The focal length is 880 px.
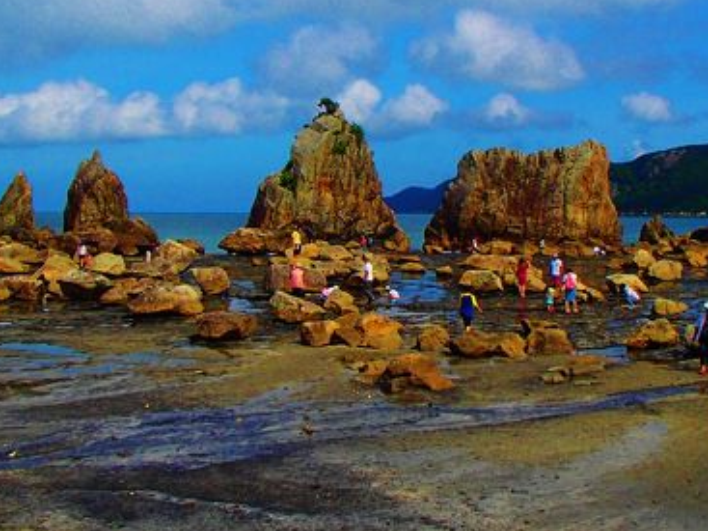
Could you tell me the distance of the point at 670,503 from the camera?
14630 mm

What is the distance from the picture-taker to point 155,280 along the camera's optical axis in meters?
51.4

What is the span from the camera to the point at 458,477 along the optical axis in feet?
54.1

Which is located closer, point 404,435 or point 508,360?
point 404,435

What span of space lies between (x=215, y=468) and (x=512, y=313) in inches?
1159

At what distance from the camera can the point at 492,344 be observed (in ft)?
99.6

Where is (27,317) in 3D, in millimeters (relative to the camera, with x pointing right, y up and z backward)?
(-15116, -2374, -42236)

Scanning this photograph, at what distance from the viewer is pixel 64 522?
14.3 metres

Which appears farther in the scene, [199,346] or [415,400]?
[199,346]

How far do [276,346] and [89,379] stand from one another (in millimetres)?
7506

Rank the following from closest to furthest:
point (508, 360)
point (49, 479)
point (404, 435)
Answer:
point (49, 479) → point (404, 435) → point (508, 360)

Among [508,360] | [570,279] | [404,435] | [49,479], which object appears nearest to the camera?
[49,479]

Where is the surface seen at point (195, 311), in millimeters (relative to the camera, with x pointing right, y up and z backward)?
(-7504, -2174, -42861)

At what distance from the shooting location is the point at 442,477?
16.5m

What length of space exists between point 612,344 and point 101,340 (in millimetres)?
19858

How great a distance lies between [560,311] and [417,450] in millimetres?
27435

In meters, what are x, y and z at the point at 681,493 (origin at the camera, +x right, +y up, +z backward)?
(5.59, -3.87, -15.10)

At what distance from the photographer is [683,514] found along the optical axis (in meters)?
14.0

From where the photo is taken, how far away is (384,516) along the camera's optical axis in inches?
569

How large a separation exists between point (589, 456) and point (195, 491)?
300 inches

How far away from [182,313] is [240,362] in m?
13.1

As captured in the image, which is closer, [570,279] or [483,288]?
[570,279]

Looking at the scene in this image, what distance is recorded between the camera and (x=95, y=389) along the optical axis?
26249mm
